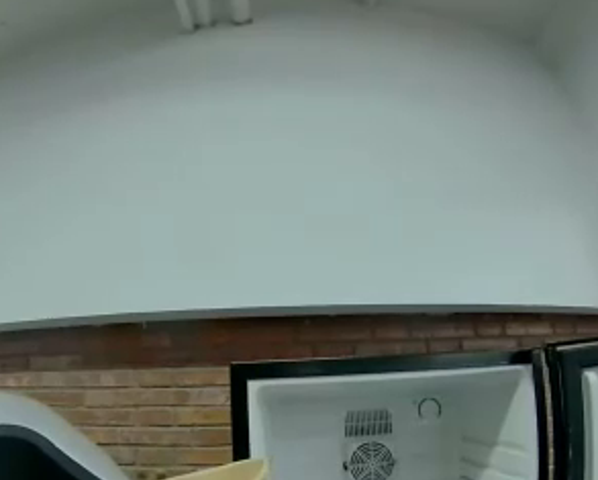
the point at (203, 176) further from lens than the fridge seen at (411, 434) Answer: Yep.
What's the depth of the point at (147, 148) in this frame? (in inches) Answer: 39.6 in.
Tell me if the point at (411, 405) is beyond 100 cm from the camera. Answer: Nope.
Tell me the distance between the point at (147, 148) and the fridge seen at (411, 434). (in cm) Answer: 110.5 cm.
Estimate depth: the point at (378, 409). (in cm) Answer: 48.4 cm.
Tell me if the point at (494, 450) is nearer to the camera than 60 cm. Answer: Yep.
